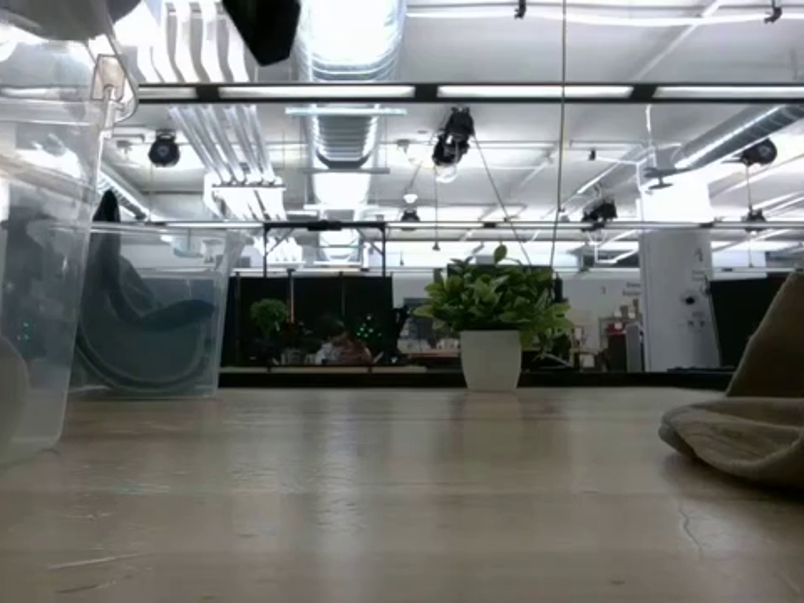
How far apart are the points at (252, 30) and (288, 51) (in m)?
0.028
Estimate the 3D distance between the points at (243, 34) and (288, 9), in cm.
4.5
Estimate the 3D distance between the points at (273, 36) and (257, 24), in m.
0.032
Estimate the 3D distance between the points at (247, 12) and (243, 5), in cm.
0.8
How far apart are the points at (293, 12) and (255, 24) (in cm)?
3.9
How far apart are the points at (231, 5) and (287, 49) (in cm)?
5.1
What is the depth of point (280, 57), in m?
0.335
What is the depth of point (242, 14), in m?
0.340
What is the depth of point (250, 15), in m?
0.335
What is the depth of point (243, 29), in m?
0.338
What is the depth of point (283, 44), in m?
0.325
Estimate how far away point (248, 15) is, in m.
0.337
